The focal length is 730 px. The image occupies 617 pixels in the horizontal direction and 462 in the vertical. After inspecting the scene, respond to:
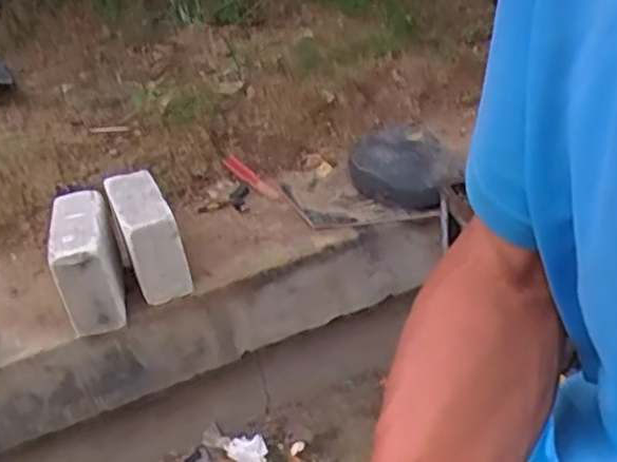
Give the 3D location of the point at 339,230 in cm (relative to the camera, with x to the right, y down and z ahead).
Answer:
(6.9, -0.1, 163.5)

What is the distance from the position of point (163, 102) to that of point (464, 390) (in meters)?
1.746

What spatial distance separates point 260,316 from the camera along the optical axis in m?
1.632

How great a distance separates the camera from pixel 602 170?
0.970ft

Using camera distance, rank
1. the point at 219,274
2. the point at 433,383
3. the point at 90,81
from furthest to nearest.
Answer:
1. the point at 90,81
2. the point at 219,274
3. the point at 433,383

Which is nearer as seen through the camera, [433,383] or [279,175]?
[433,383]

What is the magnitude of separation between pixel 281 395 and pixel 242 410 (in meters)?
0.111

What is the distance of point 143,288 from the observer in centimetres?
147.9

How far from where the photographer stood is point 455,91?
6.556 feet

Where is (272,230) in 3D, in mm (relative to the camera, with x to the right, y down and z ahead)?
(-85, -1, 1718)

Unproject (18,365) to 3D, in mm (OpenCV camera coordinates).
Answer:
(-548, 255, 1394)

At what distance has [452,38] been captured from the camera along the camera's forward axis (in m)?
2.077

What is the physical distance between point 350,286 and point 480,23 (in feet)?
3.021

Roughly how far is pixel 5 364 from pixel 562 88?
1.303 metres

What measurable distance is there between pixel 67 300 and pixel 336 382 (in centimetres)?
81.2

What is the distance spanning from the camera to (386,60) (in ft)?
7.035

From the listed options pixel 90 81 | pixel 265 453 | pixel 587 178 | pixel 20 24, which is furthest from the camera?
pixel 20 24

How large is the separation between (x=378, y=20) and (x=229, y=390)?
1270 mm

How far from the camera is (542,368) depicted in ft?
1.400

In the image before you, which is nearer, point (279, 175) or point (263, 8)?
point (279, 175)

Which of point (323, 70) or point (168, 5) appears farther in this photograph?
point (168, 5)

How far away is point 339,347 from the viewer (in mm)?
1921

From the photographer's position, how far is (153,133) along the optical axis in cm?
190.3
